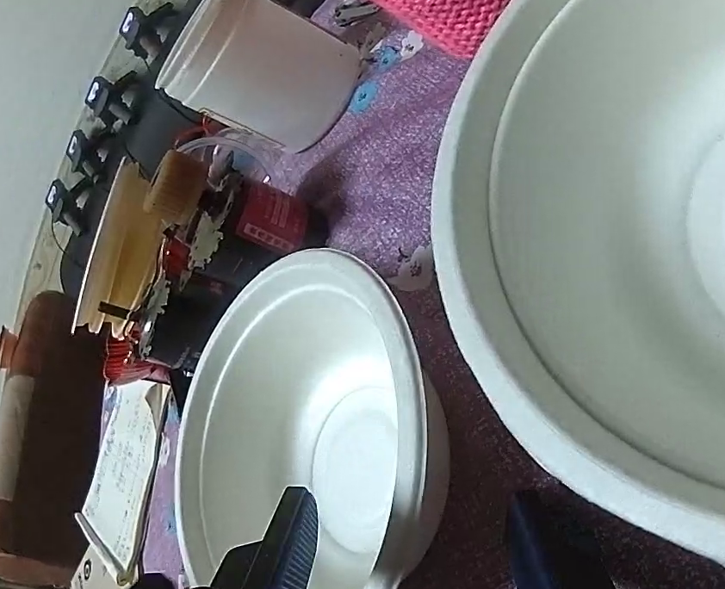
Question: Give me the range from the camera to the spot at pixel x=628, y=263. Use a full sentence.
Answer: From the lens, the spot at pixel x=628, y=263 is about 11.1cm away.

Question: How distant is the spot at pixel x=243, y=235 from the spot at pixel x=407, y=508? Use a full sentence.
Answer: Measured in 3D, the distance from the spot at pixel x=407, y=508 to the spot at pixel x=243, y=235 is 16.4cm.

Question: Estimate the real-world distance between the spot at pixel x=628, y=263 and the spot at pixel x=21, y=50. Use a full sentence.
Answer: The straight-line distance between the spot at pixel x=628, y=263 and the spot at pixel x=21, y=50 is 162.6cm.

Question: how far apart the spot at pixel x=483, y=368 and the spot at pixel x=170, y=109
Use a full sentence.
Answer: As the crow flies, the spot at pixel x=483, y=368 to the spot at pixel x=170, y=109 is 129.8cm.

Question: Determine whether the spot at pixel x=243, y=235 is positioned at a distance of less than 10cm from the camera.
Answer: no

